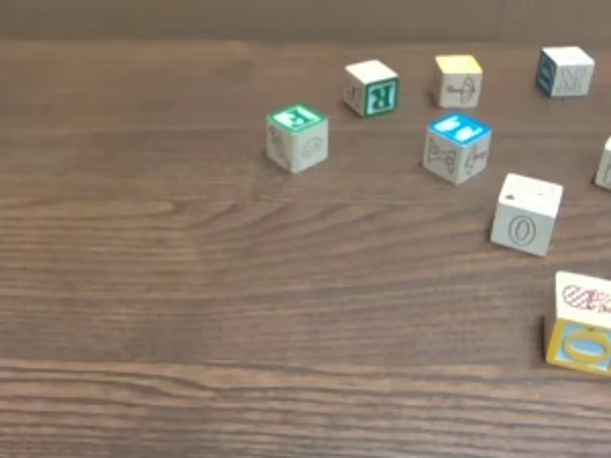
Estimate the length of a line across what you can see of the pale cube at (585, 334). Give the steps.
Actual size ≈ 4.1 cm
Edge pixels: (579, 369), (597, 277)
Size in pixels = sqrt((597 - 579)^2 + (369 - 277)^2) = 94 px
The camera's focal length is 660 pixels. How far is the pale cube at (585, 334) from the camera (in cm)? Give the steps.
Depth = focal length * actual size / size in pixels = 660 * 4.1 / 94 = 28.8 cm
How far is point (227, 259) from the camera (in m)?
0.357
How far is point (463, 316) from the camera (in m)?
0.321
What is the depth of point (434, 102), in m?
0.510
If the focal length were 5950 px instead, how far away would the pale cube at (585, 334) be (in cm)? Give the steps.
Depth = focal length * actual size / size in pixels = 5950 * 4.1 / 94 = 259.5 cm
